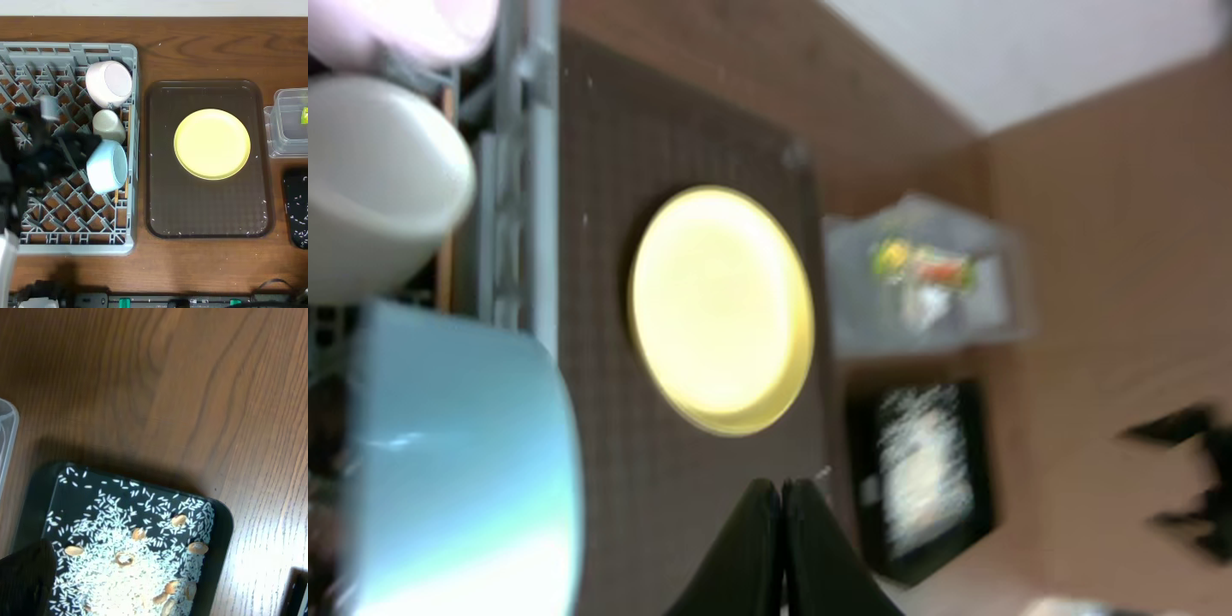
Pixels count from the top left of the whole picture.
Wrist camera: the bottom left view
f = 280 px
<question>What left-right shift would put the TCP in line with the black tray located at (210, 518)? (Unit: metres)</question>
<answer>right: 0.024 metres</answer>
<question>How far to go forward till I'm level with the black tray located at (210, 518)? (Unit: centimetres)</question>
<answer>17.2 centimetres</answer>
